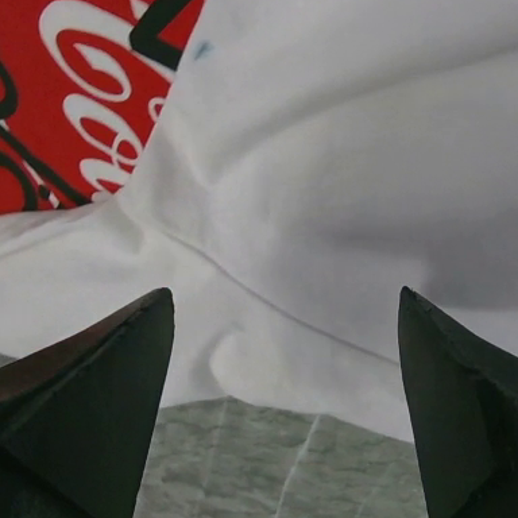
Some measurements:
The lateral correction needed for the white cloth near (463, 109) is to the right.
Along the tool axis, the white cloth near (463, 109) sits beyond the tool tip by 1.6 in.
